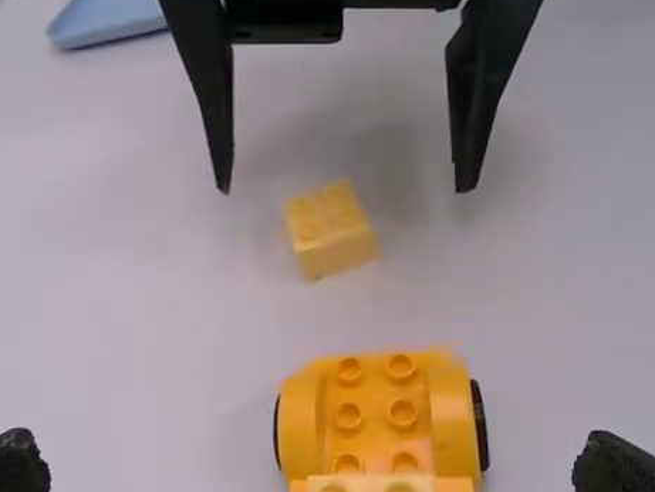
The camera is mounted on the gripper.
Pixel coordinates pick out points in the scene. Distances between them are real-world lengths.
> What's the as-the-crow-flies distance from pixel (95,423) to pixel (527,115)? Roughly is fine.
The distance from pixel (95,423) to pixel (527,115) is 248 mm.
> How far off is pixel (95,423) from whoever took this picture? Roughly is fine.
The depth of pixel (95,423) is 207 mm.
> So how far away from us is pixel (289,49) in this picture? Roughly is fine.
Judging by eye, pixel (289,49) is 394 mm from the camera.
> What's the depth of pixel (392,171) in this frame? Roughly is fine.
The camera's distance to pixel (392,171) comes out to 279 mm.
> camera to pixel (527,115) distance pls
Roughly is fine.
The photo places pixel (527,115) at a depth of 289 mm.
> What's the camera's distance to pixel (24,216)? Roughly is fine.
Pixel (24,216) sits 313 mm from the camera.
